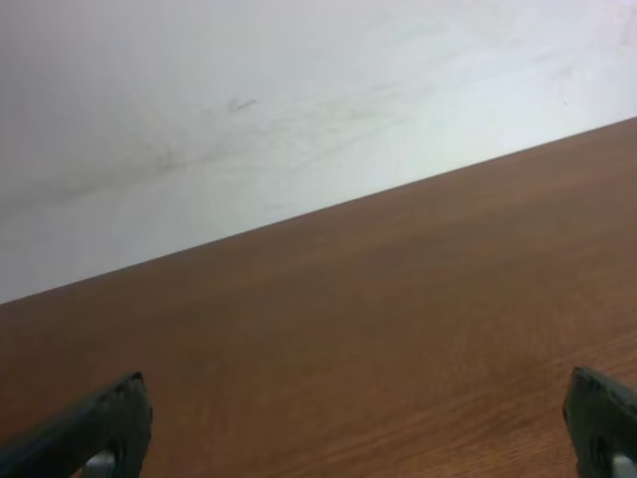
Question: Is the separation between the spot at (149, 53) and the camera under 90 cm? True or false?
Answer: True.

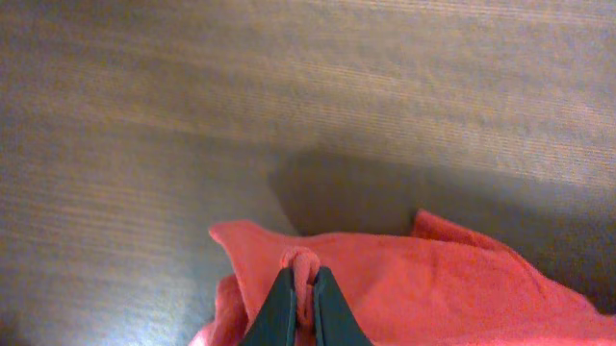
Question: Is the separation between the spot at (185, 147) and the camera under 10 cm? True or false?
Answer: False.

